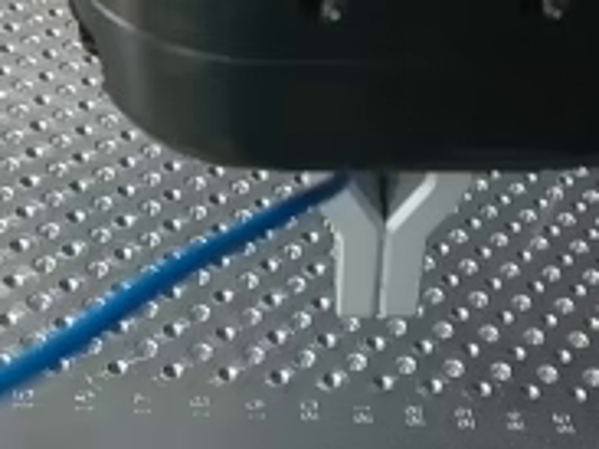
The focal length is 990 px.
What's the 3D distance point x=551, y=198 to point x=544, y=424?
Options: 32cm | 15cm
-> 15cm
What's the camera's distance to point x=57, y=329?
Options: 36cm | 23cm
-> 36cm
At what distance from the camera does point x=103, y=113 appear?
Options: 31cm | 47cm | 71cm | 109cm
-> 47cm
